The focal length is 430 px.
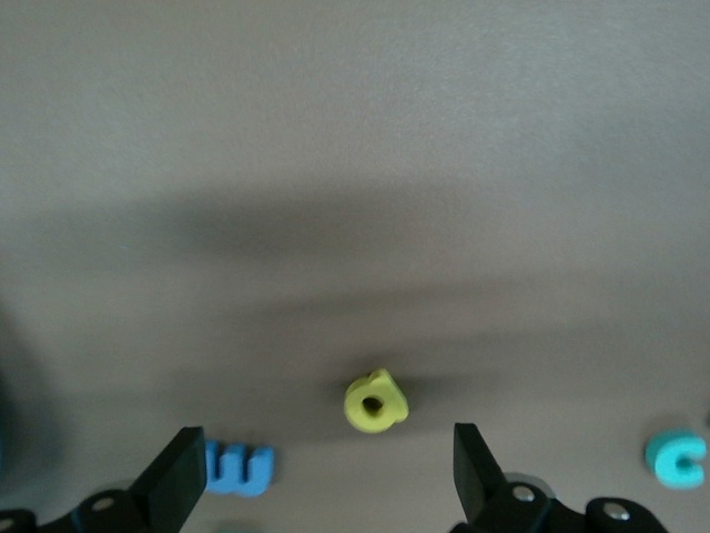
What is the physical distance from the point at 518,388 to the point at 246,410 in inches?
4.93

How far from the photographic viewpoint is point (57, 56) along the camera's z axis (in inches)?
6.43

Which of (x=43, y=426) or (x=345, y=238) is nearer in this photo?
(x=345, y=238)

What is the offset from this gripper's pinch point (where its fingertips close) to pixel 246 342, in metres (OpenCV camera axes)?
(-0.040, -0.030, 0.028)

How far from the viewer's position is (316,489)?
0.696ft

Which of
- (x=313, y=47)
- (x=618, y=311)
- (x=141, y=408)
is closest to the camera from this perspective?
(x=313, y=47)

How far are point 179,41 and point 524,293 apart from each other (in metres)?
0.168

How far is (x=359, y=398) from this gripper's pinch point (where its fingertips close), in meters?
0.028

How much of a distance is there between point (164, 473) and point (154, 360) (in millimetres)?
89

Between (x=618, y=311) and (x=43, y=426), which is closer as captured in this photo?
(x=618, y=311)

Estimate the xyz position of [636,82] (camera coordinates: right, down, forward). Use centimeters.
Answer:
(10.1, -6.9, 15.6)

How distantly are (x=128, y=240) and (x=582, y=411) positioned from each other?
8.42 inches

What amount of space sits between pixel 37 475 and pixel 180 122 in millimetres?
194

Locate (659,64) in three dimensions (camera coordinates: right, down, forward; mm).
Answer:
(108, -74, 154)

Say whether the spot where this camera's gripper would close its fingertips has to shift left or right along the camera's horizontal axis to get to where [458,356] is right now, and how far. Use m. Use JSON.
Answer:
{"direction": "right", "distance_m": 0.054}

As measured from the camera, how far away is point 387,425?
193mm

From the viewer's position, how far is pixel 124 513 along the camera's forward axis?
0.100 m

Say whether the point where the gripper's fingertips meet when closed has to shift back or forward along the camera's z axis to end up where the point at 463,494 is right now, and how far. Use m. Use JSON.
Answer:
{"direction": "back", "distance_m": 0.028}

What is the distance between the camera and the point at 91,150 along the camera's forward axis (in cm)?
17.2

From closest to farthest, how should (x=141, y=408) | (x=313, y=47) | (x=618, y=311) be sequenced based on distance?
(x=313, y=47), (x=618, y=311), (x=141, y=408)

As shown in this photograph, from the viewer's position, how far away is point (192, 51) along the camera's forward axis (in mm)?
161

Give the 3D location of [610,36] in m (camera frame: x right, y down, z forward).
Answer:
(0.090, -0.084, 0.152)

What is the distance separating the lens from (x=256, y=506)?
217mm

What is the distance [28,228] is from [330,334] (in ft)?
0.451

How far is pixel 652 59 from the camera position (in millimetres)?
153

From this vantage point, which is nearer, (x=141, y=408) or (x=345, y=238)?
(x=345, y=238)

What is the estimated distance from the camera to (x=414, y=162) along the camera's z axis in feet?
0.549
